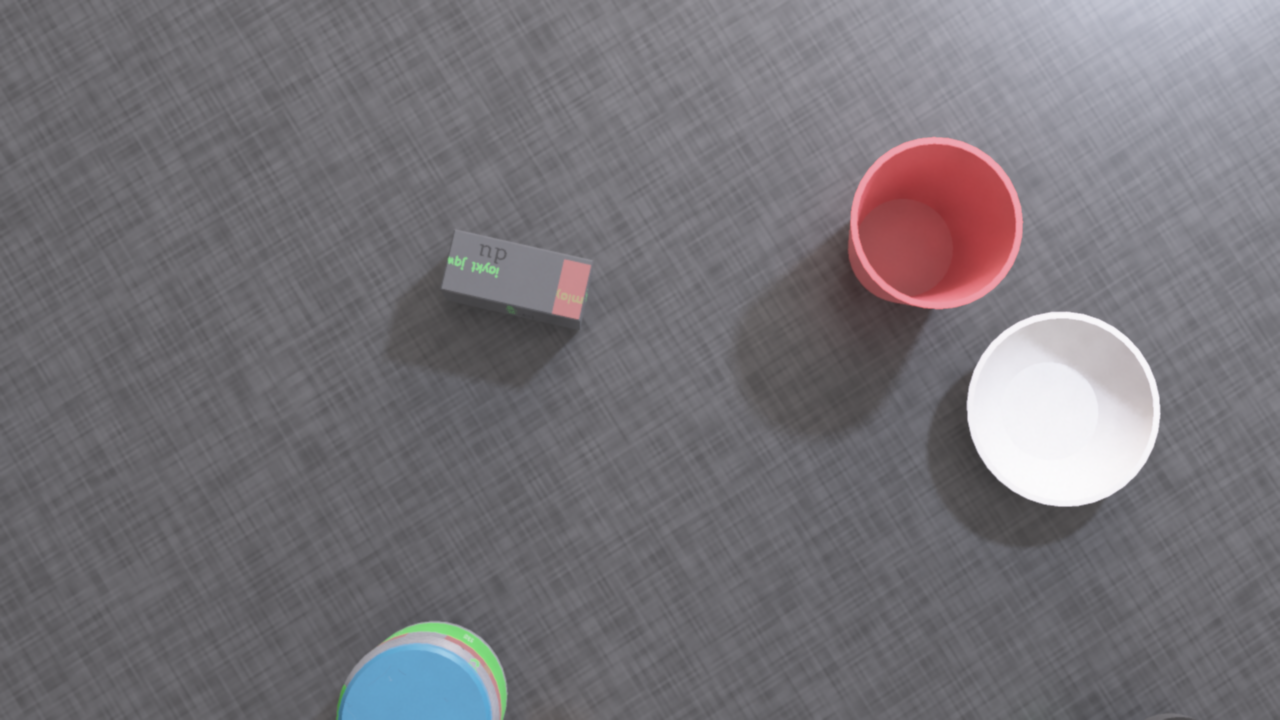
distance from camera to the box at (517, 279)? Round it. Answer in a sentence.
It's roughly 86 cm from the lens.

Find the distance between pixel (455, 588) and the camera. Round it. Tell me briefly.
Around 90 cm.

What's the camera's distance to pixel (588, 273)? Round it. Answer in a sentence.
Its depth is about 86 cm.

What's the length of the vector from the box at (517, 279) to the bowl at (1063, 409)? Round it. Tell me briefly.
Best guess: 30 cm.

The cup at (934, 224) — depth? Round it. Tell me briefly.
Depth: 92 cm.

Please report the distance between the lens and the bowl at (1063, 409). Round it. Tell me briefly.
Close to 91 cm.

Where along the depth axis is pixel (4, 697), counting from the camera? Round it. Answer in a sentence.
It's roughly 88 cm from the lens.

